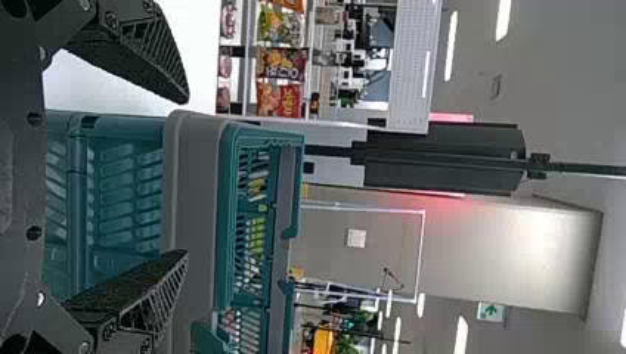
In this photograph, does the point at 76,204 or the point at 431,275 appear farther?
the point at 431,275

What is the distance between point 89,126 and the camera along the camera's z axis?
10.18 inches

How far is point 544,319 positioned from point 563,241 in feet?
2.360

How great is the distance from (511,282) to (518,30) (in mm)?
2730

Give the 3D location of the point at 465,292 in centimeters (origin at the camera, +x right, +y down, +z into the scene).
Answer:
(104.6, 80.3, 217.6)

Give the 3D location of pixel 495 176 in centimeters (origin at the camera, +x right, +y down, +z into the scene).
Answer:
(83.0, 0.2, 144.8)

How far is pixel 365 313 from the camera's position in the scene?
3957 mm

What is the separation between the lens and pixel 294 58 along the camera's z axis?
4.924 ft

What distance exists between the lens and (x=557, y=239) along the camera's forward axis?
2059 millimetres

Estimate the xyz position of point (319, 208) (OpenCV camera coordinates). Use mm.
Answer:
(46, 235, 2284)

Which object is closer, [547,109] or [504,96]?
[547,109]

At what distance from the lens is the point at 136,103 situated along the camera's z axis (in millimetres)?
506

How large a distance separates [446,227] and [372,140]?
1055mm

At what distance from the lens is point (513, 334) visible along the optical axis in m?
2.683

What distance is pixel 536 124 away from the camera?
2.816m

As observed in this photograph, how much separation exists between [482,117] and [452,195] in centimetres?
206.2

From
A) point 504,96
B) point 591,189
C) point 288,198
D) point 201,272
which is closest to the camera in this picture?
point 201,272

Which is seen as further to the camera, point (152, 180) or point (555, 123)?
point (555, 123)

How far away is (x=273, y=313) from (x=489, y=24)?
4.700m

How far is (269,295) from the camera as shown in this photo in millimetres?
563

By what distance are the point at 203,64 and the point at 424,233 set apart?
6.307 ft

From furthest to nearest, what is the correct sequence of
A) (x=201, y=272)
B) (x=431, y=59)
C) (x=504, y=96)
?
(x=504, y=96)
(x=431, y=59)
(x=201, y=272)

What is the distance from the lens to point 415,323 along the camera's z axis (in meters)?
4.198
